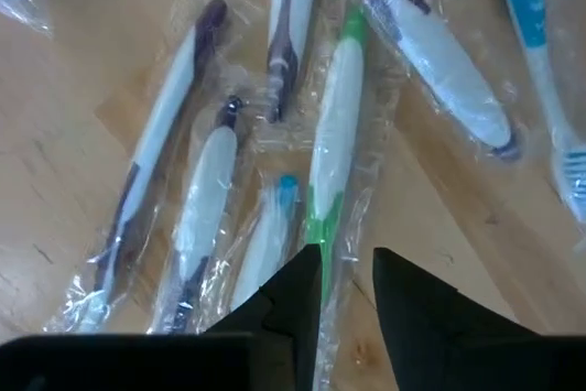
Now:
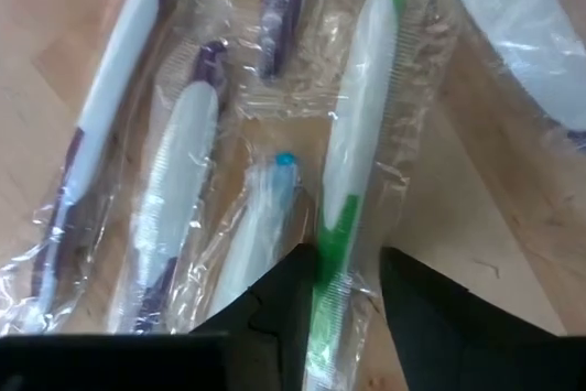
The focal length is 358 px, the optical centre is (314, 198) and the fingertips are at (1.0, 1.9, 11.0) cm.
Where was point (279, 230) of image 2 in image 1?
[285, 234]
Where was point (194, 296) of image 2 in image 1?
[220, 287]
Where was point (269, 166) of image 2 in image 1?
[276, 186]
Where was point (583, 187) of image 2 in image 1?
[511, 192]
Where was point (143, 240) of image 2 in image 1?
[183, 244]
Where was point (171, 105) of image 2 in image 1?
[202, 143]
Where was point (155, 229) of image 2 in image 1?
[192, 235]
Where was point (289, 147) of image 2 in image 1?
[290, 172]
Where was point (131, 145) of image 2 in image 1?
[173, 176]
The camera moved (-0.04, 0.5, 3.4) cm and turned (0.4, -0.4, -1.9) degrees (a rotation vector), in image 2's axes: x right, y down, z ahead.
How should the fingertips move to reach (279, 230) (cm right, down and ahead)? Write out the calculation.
Match in image 1: (285, 234)
Lens distortion: small
Corrected for the turn = (285, 234) rotated by (-0.4, 0.4, 1.9) degrees = (286, 236)
Disparity in x = 286 - 279 = 7 px, too small to triangulate
Depth by eye ≈ 10.3 cm
Right of the camera = (x - centre x) · depth / focal length = (279 - 314) · 10.3 / 358 = -1.0 cm
Down from the camera = (y - centre y) · depth / focal length = (230 - 198) · 10.3 / 358 = 0.9 cm
From the fingertips = (right, down, depth) - fingertips = (-1.0, 0.9, 10.3) - (1.0, 1.9, 11.0) = (-2.0, -1.0, -0.7) cm
Between the fingers? maybe
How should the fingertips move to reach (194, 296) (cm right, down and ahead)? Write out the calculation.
Match in image 1: (220, 287)
Lens distortion: small
Corrected for the turn = (220, 287) rotated by (-0.4, 0.4, 1.9) degrees = (220, 286)
Disparity in x = 220 - 194 = 26 px
Pixels from centre = 220 - 314 = -94 px
Depth = (focal length · move right - pixels from centre · move ahead) / disparity = (358 · (-0.04) - (-94) · 3.4) / 26 = (-14.32 - (-319.6)) / 26 = 305.28 / 26 = 11.7 cm
Right of the camera = (x - centre x) · depth / focal length = (194 - 314) · 11.7 / 358 = -3.9 cm
Down from the camera = (y - centre y) · depth / focal length = (296 - 198) · 11.7 / 358 = 3.2 cm
From the fingertips = (right, down, depth) - fingertips = (-3.9, 3.2, 11.7) - (1.0, 1.9, 11.0) = (-4.9, 1.3, 0.7) cm
Between the fingers? no
